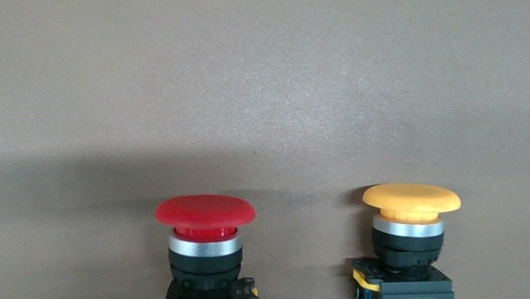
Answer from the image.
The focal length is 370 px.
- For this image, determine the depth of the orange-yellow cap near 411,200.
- 15.0 centimetres from the camera.
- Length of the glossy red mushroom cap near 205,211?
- My estimate is 3.6 centimetres.
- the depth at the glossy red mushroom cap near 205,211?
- About 13.4 centimetres from the camera.
